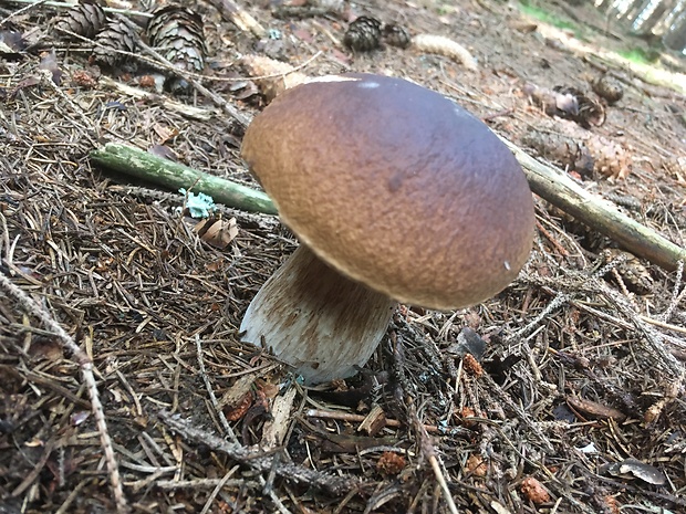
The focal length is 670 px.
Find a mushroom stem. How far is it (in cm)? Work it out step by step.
Location: (316, 318)
Endpoints: (251, 302), (382, 336)
Apparent span = √((382 - 251)² + (336 - 302)²) = 135 px
Physical span ≈ 6.3 cm
Depth = focal length · physical span / apparent span = 670 · 6.3 / 135 = 31.3 cm
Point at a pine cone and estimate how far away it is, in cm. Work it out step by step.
Location: (178, 40)
Endpoints: (166, 6), (187, 86)
Apparent span = √((187 - 166)² + (86 - 6)²) = 83 px
Physical span ≈ 6.3 cm
Depth = focal length · physical span / apparent span = 670 · 6.3 / 83 = 50.9 cm
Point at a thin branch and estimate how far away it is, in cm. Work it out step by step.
Location: (179, 178)
Endpoints: (91, 151), (274, 207)
Apparent span = √((274 - 91)² + (207 - 151)²) = 191 px
Physical span ≈ 11.2 cm
Depth = focal length · physical span / apparent span = 670 · 11.2 / 191 = 39.3 cm
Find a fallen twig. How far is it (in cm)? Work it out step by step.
Location: (262, 458)
Endpoints: (158, 416), (355, 489)
Apparent span = √((355 - 158)² + (489 - 416)²) = 210 px
Physical span ≈ 8.4 cm
Depth = focal length · physical span / apparent span = 670 · 8.4 / 210 = 26.8 cm
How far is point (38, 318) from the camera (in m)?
0.273
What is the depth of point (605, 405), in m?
0.365
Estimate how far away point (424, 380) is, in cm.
34.5
